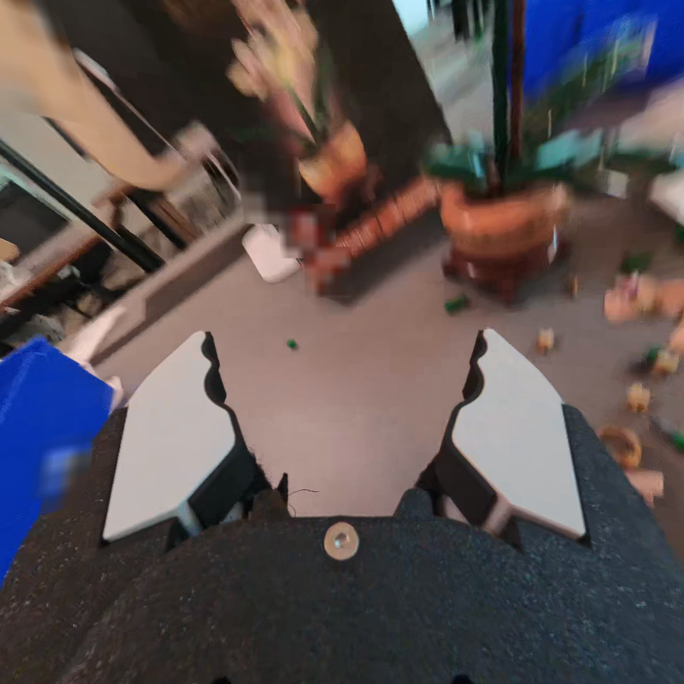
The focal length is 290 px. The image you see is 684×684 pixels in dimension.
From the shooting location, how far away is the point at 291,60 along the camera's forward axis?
0.238 meters

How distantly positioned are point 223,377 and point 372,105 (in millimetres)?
305

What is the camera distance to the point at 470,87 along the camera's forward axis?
1.576 feet

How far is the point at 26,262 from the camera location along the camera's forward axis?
5.446 feet

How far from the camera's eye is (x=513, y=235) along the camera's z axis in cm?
18.6

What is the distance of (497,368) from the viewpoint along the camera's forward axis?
0.094 m

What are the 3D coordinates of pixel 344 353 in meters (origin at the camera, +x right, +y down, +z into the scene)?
(0.002, 0.011, 0.271)

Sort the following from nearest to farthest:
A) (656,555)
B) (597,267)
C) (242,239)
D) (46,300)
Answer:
(656,555)
(597,267)
(242,239)
(46,300)

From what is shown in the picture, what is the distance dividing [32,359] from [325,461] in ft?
1.086

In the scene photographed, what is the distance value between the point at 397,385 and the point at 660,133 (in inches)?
10.25

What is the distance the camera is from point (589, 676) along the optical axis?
0.036m

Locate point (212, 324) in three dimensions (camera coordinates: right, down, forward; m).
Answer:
(-0.180, -0.024, 0.398)

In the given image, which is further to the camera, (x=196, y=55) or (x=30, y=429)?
(x=30, y=429)

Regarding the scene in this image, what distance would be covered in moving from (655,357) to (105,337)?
2.300 ft

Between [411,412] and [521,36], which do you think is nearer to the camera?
[521,36]

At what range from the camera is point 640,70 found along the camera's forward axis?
0.983 feet

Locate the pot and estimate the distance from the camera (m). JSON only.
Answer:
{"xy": [503, 229], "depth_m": 0.185}

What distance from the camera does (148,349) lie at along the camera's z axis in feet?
1.411
